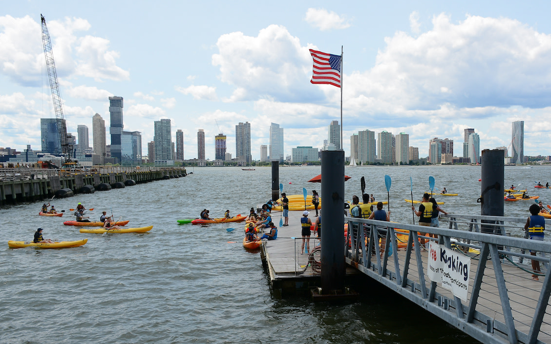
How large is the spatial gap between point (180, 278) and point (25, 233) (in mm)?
16512

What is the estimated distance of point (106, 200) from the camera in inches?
1953

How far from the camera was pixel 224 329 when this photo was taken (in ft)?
36.1

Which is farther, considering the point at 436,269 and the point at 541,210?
the point at 541,210

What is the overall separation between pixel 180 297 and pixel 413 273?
27.0 ft

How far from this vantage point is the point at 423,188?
234 ft

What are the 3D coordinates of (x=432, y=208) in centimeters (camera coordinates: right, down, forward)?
(483, 113, 1170)

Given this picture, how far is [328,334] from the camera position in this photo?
1016cm

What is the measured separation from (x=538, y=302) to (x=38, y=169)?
59.5 metres

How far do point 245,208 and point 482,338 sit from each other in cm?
3397

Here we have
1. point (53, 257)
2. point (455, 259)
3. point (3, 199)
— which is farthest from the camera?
point (3, 199)

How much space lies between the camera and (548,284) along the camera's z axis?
14.6ft

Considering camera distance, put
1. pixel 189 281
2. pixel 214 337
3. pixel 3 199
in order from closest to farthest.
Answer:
pixel 214 337 → pixel 189 281 → pixel 3 199

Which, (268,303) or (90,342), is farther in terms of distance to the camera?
(268,303)

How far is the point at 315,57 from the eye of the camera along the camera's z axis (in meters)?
14.6

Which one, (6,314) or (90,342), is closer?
(90,342)

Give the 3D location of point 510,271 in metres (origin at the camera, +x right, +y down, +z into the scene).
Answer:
(5.91, 2.50, 9.58)

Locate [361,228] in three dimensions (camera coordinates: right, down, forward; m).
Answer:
(2.54, 1.67, 11.26)

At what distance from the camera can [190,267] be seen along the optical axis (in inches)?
693

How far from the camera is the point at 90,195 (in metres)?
56.4

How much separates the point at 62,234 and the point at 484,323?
1063 inches

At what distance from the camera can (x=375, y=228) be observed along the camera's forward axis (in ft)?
33.8

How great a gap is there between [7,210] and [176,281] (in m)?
31.4
